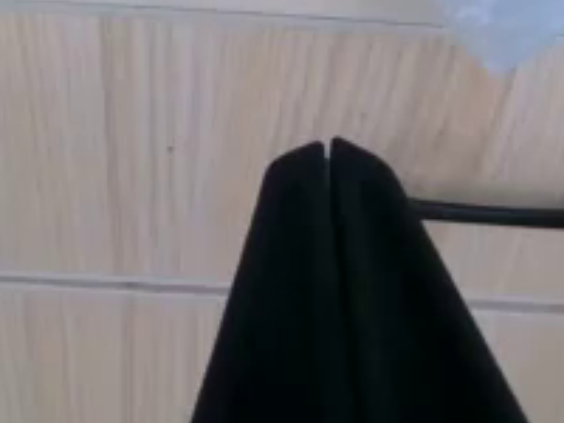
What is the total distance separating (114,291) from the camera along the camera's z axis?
35.8 centimetres

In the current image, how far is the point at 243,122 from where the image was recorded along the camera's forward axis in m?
0.305

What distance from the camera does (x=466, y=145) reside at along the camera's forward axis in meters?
0.313

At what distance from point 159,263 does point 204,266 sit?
17 mm

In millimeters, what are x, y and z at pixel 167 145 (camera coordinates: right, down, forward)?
(-38, -22, 310)

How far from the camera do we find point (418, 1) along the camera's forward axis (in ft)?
0.895

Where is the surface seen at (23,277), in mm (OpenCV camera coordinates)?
(-98, 26, 350)

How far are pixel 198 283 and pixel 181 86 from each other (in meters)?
0.093

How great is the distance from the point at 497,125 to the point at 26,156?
0.160 meters

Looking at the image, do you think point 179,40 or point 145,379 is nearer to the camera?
point 179,40

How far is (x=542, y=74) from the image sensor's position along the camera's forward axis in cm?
29.4

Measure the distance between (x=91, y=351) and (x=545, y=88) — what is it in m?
0.211

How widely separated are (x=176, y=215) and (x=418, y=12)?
0.378ft

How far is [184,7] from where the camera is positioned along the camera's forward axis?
276 mm

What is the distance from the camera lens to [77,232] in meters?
0.335

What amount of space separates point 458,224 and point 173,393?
0.153m

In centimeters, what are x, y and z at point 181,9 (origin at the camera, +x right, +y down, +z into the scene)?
(-2.9, -6.1, 27.6)

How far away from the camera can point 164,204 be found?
328 mm

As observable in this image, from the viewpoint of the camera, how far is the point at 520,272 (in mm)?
357
